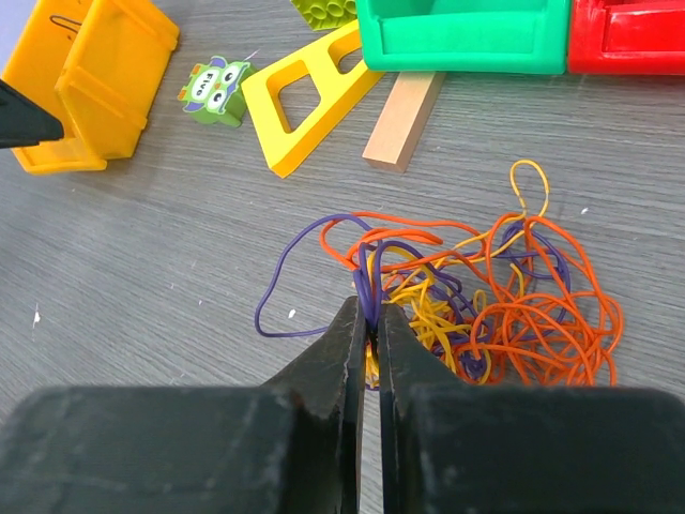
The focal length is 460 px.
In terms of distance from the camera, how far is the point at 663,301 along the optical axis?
18.7cm

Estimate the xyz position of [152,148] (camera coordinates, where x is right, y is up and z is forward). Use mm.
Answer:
(-169, 97, 428)

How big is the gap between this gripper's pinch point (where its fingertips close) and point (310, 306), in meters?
0.135

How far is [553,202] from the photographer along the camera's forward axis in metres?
0.225

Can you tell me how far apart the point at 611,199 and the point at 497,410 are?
0.715ft

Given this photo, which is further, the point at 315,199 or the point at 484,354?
the point at 315,199

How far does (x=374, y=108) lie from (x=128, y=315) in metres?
0.239

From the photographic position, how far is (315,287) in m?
0.284

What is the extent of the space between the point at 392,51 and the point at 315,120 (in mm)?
69

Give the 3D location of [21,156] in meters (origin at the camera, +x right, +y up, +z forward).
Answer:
(-0.304, 0.095, 0.464)

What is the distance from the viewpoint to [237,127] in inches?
14.83

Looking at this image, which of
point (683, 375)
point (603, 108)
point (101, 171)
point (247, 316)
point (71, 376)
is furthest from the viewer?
point (101, 171)

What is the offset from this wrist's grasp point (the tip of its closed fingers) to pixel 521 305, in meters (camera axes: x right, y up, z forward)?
(0.073, -0.005, 0.057)

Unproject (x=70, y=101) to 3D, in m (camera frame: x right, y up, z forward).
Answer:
(-0.215, 0.124, 0.384)

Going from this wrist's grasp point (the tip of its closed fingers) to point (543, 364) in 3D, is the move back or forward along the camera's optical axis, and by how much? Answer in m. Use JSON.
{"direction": "forward", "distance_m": 0.051}

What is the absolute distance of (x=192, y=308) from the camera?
33.2cm

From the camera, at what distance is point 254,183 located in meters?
0.344

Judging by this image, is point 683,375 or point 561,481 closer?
point 561,481

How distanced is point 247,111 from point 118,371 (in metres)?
0.219

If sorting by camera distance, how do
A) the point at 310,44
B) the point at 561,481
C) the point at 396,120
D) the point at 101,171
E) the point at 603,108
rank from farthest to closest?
the point at 101,171 → the point at 310,44 → the point at 396,120 → the point at 603,108 → the point at 561,481

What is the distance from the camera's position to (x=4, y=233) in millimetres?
515

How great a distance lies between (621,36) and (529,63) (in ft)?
0.139

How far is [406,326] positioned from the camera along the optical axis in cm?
11.8

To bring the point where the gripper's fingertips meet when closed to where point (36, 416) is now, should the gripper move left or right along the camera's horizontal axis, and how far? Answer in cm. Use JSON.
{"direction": "left", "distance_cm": 3.2}

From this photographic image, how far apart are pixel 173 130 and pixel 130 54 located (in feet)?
0.253

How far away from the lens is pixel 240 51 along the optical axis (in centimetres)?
41.1

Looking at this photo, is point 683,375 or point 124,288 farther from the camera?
point 124,288
